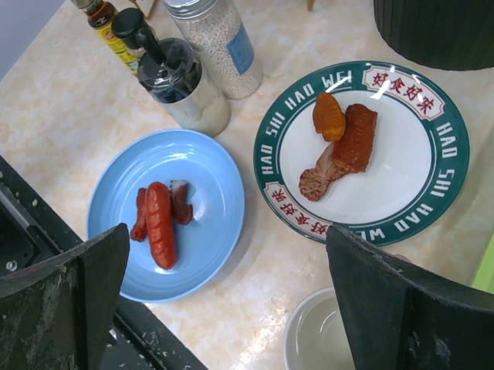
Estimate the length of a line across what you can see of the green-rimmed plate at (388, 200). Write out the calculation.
Actual span ≈ 19.9 cm
Edges: (255, 146), (468, 158)
Span in pixels = sqrt((468 - 255)^2 + (158 - 146)^2) = 213 px
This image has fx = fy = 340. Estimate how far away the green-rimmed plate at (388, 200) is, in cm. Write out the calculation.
Distance = focal length * actual span / span in pixels = 340 * 19.9 / 213 = 31.8 cm
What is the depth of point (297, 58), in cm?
40.8
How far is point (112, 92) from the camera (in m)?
0.493
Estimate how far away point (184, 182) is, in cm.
38.7
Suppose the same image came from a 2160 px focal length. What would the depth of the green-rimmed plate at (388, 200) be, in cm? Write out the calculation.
Distance = focal length * actual span / span in pixels = 2160 * 19.9 / 213 = 201.8 cm
